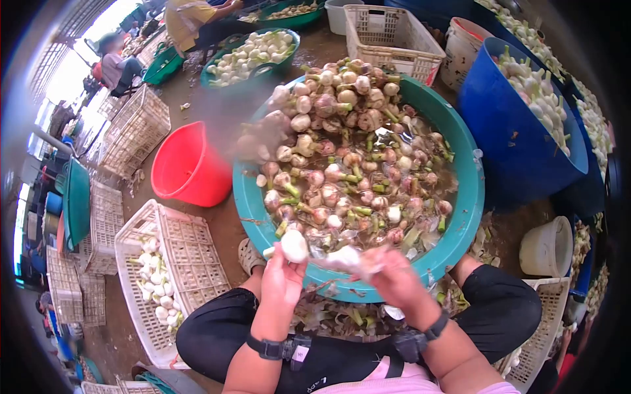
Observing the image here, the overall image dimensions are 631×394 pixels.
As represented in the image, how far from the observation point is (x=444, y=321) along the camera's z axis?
22.8 centimetres

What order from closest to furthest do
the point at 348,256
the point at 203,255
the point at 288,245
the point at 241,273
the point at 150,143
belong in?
1. the point at 348,256
2. the point at 288,245
3. the point at 203,255
4. the point at 241,273
5. the point at 150,143

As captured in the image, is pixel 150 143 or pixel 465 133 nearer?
pixel 465 133

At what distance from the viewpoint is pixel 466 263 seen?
0.392 meters

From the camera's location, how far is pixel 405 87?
60.4cm

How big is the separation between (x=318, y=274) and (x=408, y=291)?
1.032 ft

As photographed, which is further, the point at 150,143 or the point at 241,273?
the point at 150,143

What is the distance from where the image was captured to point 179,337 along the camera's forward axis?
253 mm

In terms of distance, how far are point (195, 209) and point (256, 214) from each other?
1.456 feet

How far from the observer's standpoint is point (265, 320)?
279 mm

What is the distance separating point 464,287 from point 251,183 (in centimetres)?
66.0

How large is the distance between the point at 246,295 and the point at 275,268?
20.9 cm

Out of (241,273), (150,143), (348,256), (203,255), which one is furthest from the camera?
(150,143)

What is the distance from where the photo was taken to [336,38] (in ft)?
3.288

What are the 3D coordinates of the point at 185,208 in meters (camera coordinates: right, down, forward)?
(-0.585, 0.043, 0.799)

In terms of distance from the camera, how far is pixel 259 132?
1.820 feet

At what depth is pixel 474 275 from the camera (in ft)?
1.125

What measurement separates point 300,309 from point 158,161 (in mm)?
744

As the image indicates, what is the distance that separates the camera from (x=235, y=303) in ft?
1.332

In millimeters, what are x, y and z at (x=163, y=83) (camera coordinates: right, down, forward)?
(-1343, -1052, 1222)

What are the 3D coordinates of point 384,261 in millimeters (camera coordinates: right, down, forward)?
(95, 82, 247)

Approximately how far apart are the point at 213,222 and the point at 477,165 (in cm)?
97.4

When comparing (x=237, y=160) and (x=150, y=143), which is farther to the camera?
(x=150, y=143)
